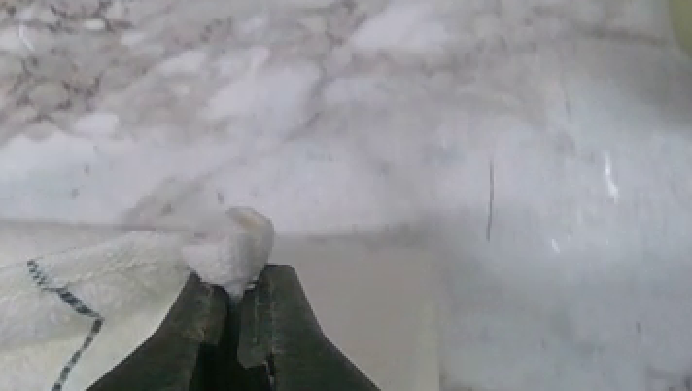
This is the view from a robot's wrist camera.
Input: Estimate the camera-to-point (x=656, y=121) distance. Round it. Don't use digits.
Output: twenty-one centimetres
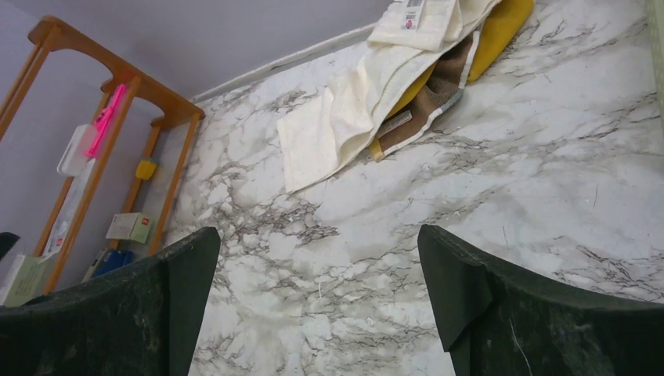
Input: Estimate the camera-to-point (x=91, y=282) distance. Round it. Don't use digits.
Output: nine centimetres
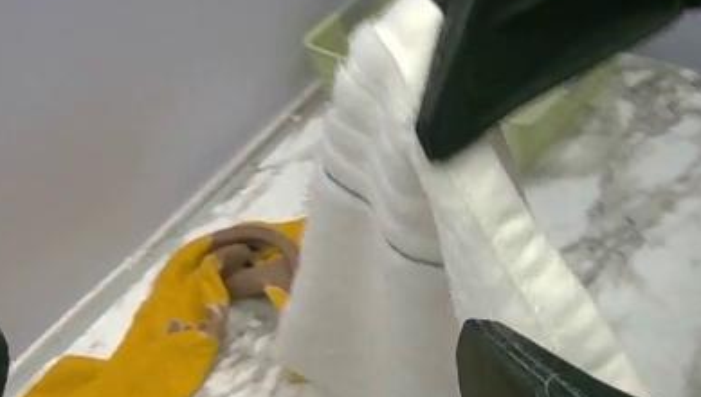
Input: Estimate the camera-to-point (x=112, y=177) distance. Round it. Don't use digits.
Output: seventy-seven centimetres
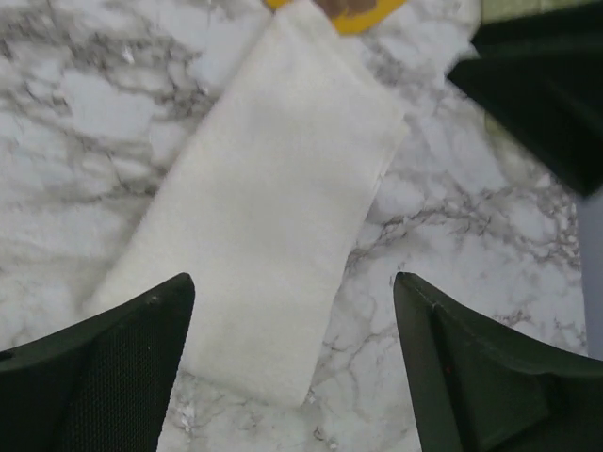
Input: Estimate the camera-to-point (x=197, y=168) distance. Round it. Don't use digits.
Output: twenty-nine centimetres
